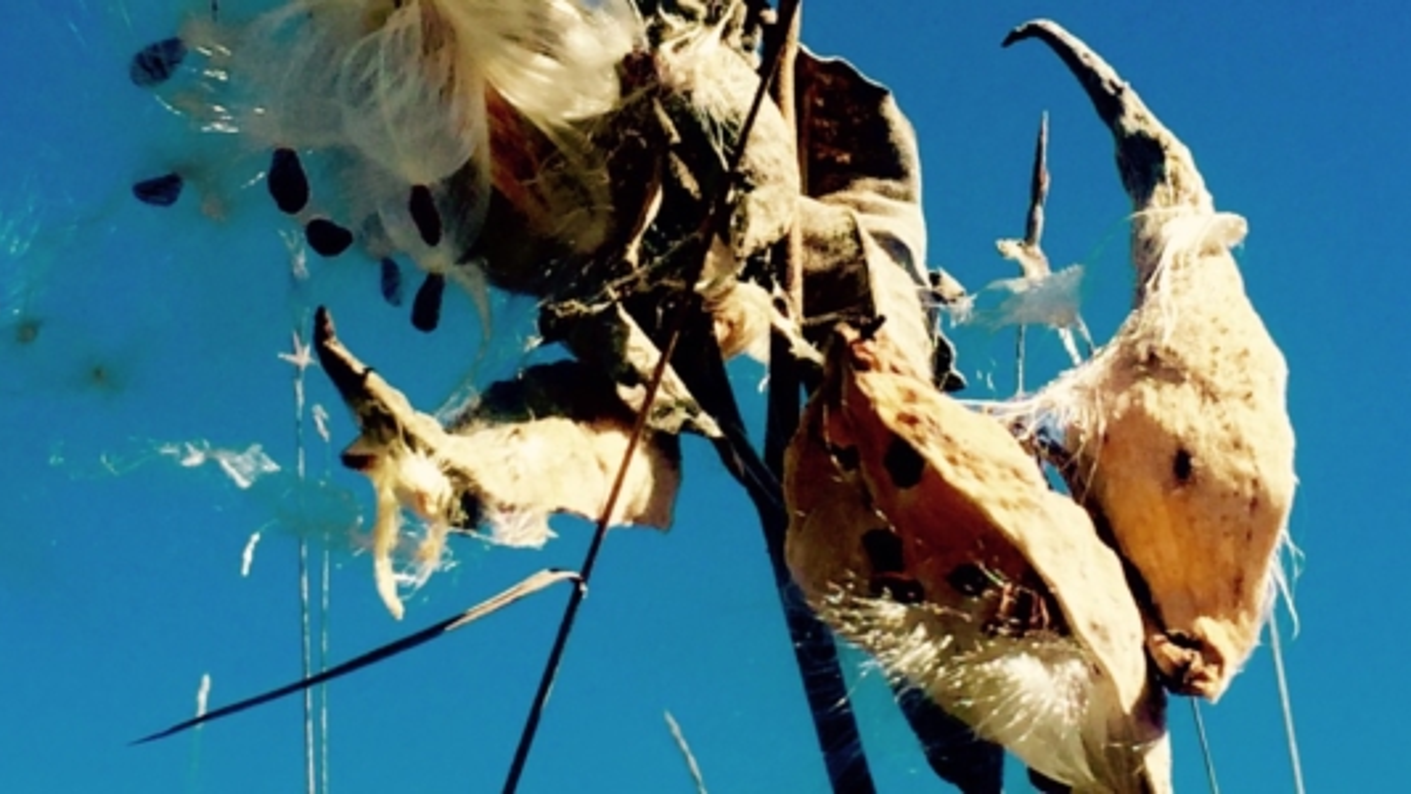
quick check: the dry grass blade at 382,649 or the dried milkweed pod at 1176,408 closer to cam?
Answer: The dry grass blade.
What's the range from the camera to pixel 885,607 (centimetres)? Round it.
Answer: About 44 centimetres.
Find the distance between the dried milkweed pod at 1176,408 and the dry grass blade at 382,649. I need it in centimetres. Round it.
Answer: About 14 centimetres.
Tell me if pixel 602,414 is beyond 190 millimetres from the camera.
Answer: Yes.
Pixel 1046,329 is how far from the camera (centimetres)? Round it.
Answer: About 55 centimetres.
